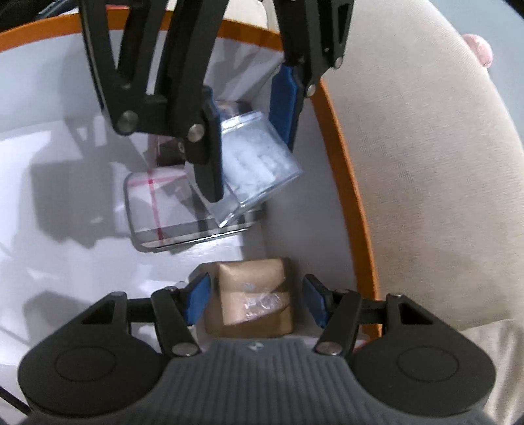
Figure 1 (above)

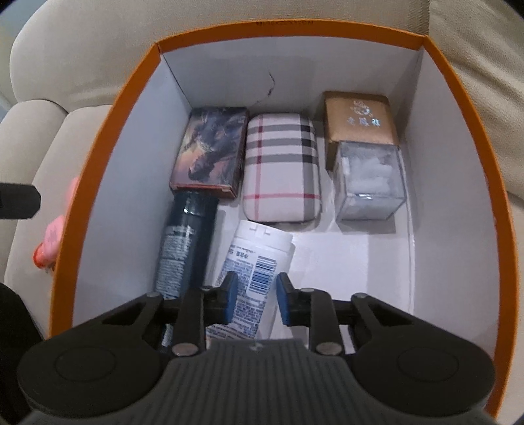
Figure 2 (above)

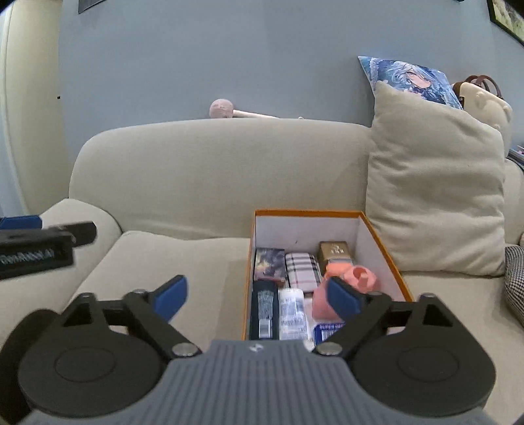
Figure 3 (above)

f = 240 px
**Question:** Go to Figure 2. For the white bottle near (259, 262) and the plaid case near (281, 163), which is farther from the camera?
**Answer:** That would be the plaid case.

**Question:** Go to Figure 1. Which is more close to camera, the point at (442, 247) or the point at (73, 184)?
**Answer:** Should be the point at (73, 184).

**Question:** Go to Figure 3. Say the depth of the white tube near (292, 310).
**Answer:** 364 millimeters from the camera.

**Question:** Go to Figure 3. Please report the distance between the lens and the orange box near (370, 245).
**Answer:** 423 millimeters, roughly.

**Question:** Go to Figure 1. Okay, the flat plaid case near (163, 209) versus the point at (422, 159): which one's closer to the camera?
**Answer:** It looks like the flat plaid case near (163, 209) is nearer.

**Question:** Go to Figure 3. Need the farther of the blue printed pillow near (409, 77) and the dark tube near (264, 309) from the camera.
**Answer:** The blue printed pillow, by depth.

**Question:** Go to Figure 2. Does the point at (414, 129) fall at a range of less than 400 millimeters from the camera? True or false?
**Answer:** True

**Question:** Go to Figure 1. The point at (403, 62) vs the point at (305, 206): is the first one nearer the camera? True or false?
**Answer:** False

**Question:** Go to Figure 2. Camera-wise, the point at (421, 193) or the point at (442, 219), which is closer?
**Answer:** It's the point at (442, 219).

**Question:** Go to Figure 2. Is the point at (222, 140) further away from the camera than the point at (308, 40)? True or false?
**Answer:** True

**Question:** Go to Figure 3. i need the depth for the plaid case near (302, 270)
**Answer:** Its depth is about 458 millimeters.

